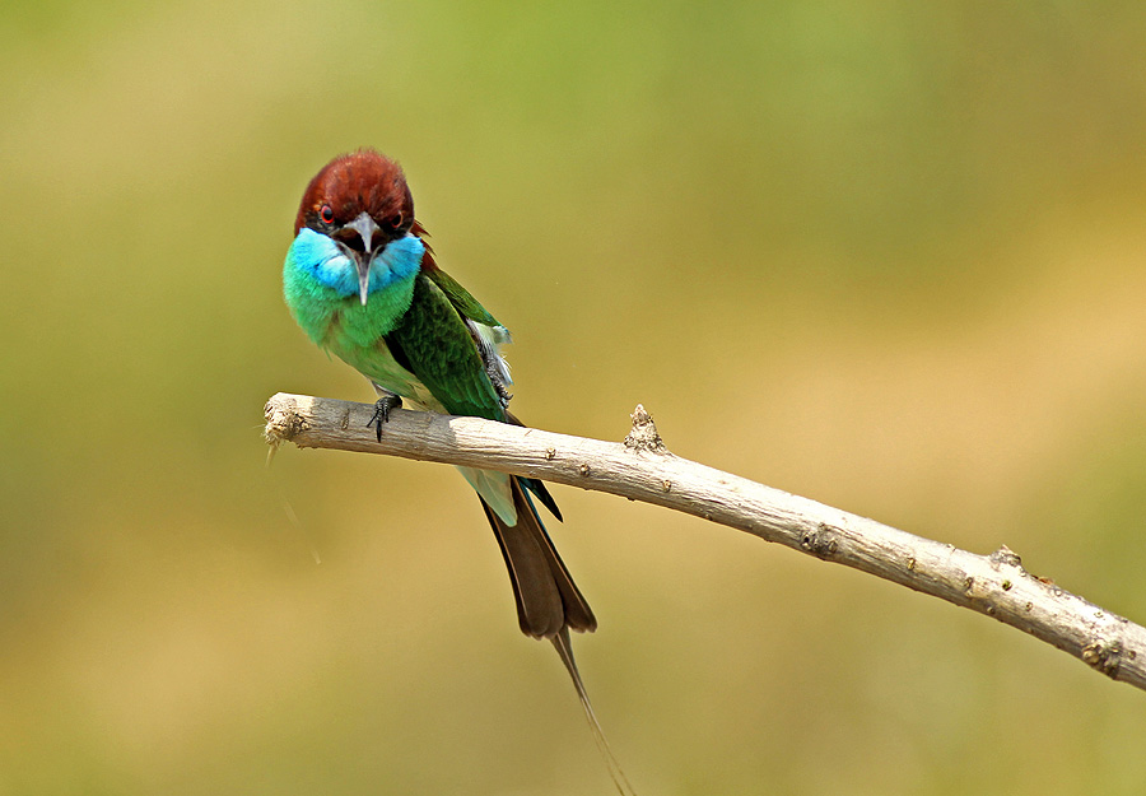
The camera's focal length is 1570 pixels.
Operator: How broad is the bird at (x=425, y=367)?
Robot: 0.04 metres
Operator: i need the depth for the bird at (x=425, y=367)
Robot: 0.40 metres
